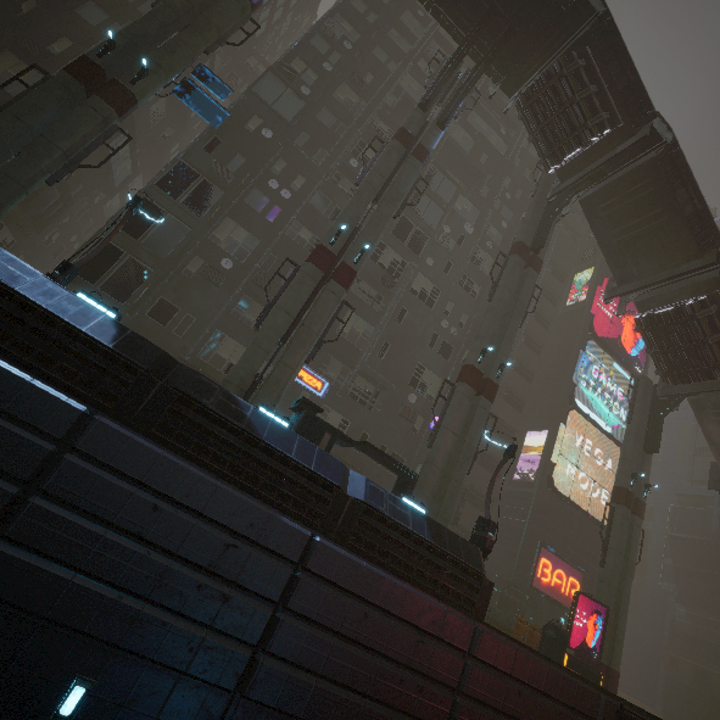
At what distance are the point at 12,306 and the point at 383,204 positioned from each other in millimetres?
15138

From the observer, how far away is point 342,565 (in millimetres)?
10100

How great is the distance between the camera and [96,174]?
2641 centimetres

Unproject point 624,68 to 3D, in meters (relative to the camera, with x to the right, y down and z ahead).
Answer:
(12.98, -14.30, 19.71)

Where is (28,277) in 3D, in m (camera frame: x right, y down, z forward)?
(-7.85, -1.95, 9.08)

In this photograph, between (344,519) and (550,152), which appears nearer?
(344,519)

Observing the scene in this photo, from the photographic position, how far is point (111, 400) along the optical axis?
9.13 meters

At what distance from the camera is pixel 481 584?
41.2 feet

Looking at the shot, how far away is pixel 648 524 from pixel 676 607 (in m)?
9.95

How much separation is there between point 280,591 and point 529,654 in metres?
8.64

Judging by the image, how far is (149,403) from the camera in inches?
366

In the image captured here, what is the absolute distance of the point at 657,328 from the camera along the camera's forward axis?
22425mm

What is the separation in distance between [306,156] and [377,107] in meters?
7.69

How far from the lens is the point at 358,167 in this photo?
27712 mm

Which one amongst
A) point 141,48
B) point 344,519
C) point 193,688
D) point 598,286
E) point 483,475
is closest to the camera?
point 193,688

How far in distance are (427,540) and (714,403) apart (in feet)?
76.0

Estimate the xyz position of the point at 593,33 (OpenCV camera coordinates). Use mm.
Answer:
(11791, -16465, 20228)

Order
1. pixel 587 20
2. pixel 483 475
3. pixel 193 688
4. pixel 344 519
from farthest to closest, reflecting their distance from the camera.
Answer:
pixel 483 475, pixel 587 20, pixel 344 519, pixel 193 688

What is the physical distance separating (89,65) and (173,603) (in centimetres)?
1785

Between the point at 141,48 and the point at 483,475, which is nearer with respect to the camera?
the point at 141,48

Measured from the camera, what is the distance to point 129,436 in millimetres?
8526

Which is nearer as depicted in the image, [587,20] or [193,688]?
[193,688]

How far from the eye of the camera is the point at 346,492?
11.5 metres
